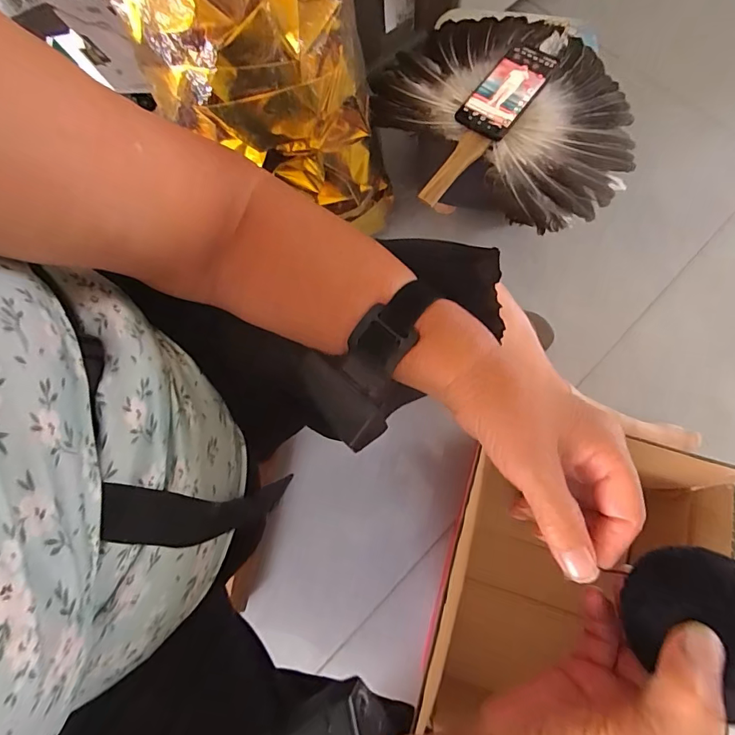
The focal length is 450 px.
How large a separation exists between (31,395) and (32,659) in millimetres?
107

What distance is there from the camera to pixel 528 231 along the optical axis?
2.454ft

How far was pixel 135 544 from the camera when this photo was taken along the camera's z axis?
0.281 metres

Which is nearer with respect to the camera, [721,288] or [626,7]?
[721,288]

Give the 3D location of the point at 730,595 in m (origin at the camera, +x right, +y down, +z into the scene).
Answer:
(0.162, 0.099, 0.203)

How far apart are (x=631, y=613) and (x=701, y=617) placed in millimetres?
30

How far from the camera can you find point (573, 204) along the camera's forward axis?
0.554m

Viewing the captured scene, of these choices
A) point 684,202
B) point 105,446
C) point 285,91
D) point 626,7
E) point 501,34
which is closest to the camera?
point 105,446

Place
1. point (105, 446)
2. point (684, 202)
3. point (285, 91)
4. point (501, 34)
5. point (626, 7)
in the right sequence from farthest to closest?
point (626, 7) → point (684, 202) → point (501, 34) → point (285, 91) → point (105, 446)

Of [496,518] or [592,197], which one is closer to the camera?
[592,197]

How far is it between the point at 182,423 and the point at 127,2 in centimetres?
46.2

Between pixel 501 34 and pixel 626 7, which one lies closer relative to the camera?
pixel 501 34

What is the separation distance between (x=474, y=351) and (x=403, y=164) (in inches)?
22.64

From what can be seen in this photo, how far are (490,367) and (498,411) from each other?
25mm

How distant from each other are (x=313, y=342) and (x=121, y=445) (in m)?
0.128

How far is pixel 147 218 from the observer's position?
23.5cm

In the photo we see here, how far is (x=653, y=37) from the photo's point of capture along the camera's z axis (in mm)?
962

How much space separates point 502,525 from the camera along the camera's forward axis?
663mm

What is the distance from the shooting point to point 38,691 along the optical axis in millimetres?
209

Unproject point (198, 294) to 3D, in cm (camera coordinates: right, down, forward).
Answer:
(-11.6, -5.4, 31.6)

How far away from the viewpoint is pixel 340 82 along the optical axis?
21.28 inches

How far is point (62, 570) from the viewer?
0.223m

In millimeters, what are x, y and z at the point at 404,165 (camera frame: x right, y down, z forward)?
(65, -349, 728)
